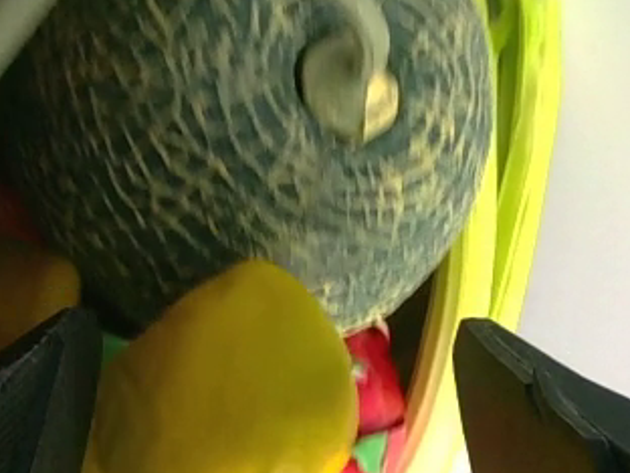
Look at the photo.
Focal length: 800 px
### What's the range from the camera to the spot located at (200, 427)? Measure in cm.
13.1

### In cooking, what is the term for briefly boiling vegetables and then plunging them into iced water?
Blanching

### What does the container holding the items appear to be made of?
Plastic

### Is it the surface at (99, 146) or the surface at (612, 255) that's closer to the camera?
surface at (99, 146)

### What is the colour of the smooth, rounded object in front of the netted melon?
Yellow

### Is the melon located at (231, 83) at a shallower depth than the surface at (75, 247)? Answer yes or no.
Yes.

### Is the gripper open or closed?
Open

